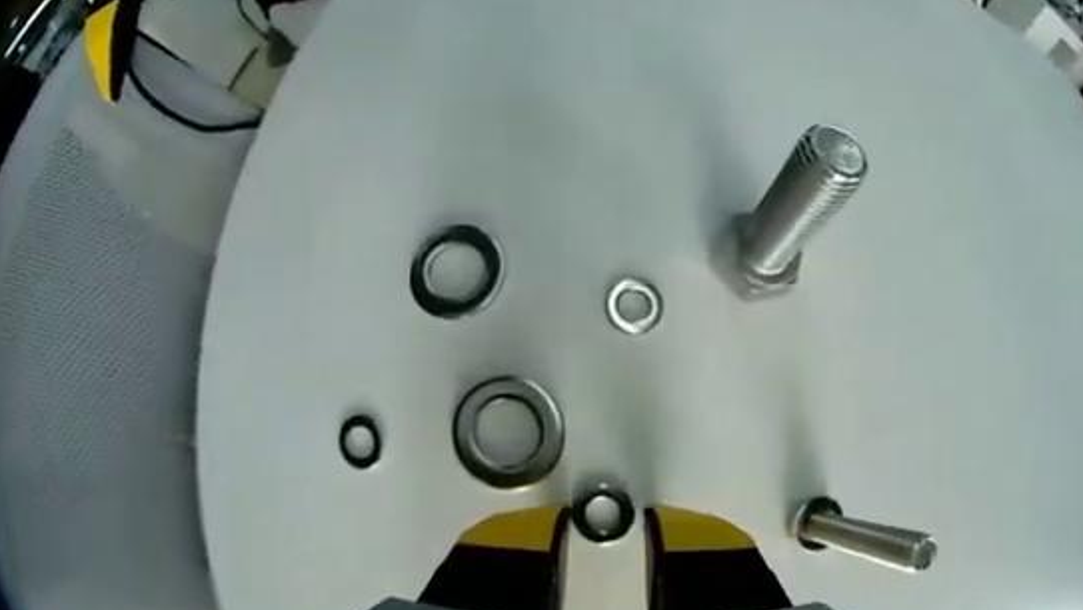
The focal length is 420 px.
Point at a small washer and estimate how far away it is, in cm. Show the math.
Position in the image: (632, 287)
Edges: (608, 294), (658, 319)
Size in the image = √((658 - 608)² + (319 - 294)²) = 56 px
Physical size ≈ 1.9 cm
Distance from the camera = focal length · physical size / size in the image = 420 · 1.9 / 56 = 14.2 cm
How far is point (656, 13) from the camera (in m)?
0.193
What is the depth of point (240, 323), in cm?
14.0
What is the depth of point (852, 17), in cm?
20.9
